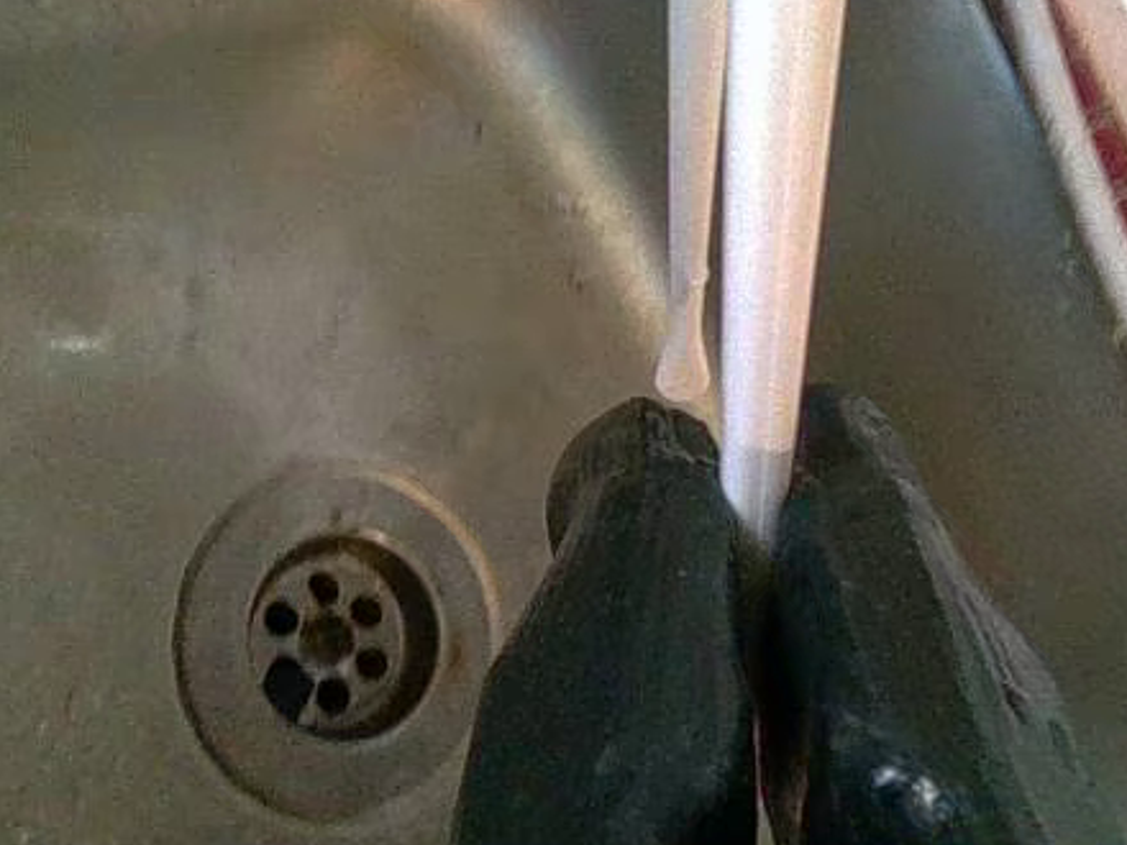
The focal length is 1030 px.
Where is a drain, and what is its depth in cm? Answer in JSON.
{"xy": [334, 631], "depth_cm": 25.8}
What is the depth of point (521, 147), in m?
0.324
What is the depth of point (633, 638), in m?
0.062
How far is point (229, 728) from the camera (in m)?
0.242
